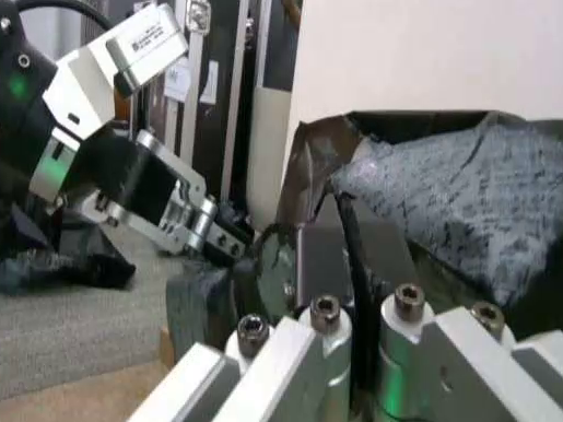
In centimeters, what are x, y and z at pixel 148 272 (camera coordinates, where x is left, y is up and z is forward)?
(40.7, -14.2, 112.0)

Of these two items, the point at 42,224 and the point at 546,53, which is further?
the point at 42,224

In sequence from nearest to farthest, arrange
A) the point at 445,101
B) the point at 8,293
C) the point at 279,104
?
the point at 445,101 → the point at 8,293 → the point at 279,104

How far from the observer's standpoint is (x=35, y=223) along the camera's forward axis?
0.96 m

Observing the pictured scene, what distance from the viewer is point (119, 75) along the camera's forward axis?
218 millimetres

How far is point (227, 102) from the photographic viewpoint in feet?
4.13

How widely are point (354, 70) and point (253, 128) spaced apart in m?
0.65

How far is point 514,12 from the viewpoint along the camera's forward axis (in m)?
0.47

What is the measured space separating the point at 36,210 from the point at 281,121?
719mm

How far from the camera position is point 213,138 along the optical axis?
49.59 inches

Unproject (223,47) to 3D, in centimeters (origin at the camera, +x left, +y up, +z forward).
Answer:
(19.1, 41.0, 120.4)

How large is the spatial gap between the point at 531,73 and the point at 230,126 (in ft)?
3.21

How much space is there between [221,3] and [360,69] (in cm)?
65.3

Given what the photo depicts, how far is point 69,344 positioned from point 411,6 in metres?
0.83

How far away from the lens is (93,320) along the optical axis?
2.776ft

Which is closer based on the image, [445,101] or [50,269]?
[445,101]

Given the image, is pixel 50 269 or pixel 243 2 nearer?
pixel 50 269

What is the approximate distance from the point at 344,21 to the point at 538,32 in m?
0.37

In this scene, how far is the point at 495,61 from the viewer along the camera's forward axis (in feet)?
1.61

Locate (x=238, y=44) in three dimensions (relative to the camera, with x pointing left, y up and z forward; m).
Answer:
(0.144, 0.429, 1.231)

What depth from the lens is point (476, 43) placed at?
1.684 ft

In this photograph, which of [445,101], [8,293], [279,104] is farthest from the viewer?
[279,104]

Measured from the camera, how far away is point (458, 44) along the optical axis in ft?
1.75
